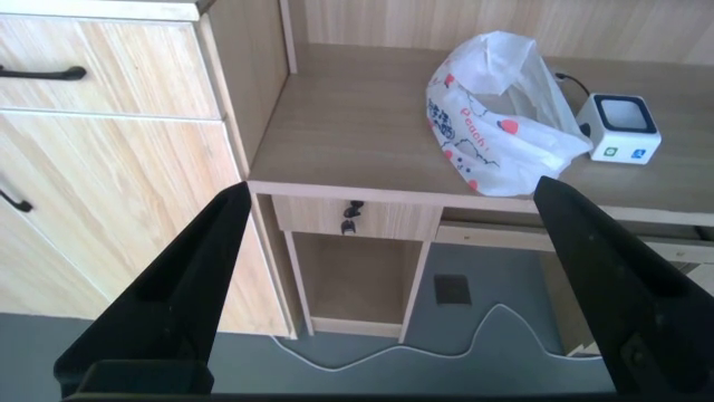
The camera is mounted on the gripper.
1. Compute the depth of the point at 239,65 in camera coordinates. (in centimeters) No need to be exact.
47 centimeters.
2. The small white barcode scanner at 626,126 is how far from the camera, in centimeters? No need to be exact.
54 centimeters.
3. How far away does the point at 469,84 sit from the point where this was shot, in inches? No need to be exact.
25 inches.
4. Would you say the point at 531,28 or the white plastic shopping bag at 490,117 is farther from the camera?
The point at 531,28.
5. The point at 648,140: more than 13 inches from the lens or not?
Yes.
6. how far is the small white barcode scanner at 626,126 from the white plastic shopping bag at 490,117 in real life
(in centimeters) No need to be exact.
23 centimeters.
